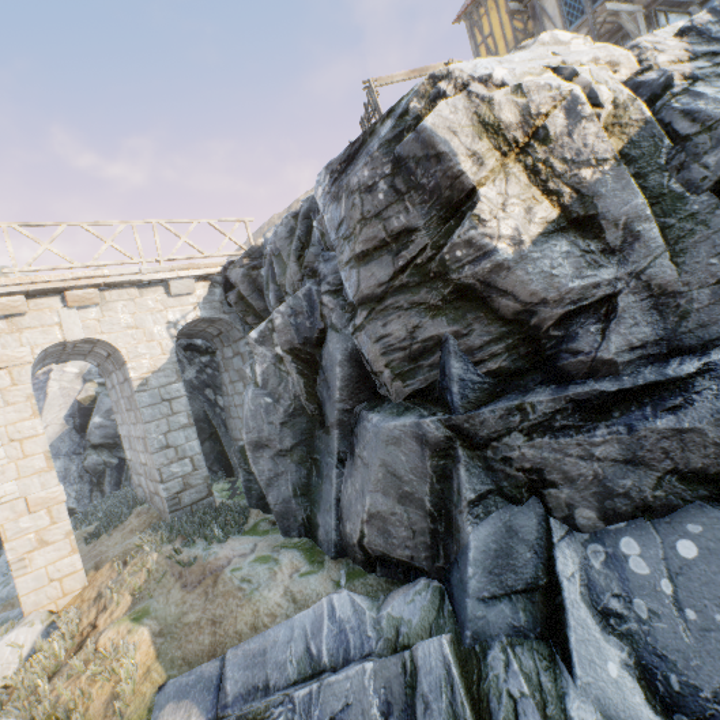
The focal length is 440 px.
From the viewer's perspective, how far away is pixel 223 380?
45.9 feet

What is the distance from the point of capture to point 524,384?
583 cm

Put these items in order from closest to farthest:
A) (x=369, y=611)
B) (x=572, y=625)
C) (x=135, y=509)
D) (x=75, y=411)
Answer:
(x=572, y=625) < (x=369, y=611) < (x=135, y=509) < (x=75, y=411)

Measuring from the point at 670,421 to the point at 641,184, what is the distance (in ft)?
9.08

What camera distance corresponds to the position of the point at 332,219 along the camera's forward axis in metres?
7.38

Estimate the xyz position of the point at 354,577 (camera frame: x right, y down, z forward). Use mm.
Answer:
(-93, 3560, 7126)

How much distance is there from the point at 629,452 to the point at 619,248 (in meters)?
2.38

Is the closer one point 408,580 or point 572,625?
point 572,625

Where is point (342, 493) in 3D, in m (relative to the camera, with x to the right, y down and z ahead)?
(-0.31, 2.30, 7.50)

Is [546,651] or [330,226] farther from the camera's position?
[330,226]

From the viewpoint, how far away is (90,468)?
19759 mm

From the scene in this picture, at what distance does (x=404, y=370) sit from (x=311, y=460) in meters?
3.06

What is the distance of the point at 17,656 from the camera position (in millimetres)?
7844

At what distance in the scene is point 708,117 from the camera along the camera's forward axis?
4.80 m

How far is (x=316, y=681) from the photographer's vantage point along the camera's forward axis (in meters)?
5.06

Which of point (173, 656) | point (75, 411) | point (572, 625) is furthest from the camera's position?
point (75, 411)

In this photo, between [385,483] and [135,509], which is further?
[135,509]

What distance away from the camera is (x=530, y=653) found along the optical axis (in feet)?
16.0

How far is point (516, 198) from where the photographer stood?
5.50m

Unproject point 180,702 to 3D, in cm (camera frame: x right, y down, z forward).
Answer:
(-229, 437, 553)

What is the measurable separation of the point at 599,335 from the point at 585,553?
2.63 meters

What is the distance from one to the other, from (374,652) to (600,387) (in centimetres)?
424

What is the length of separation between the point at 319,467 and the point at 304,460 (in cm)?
48
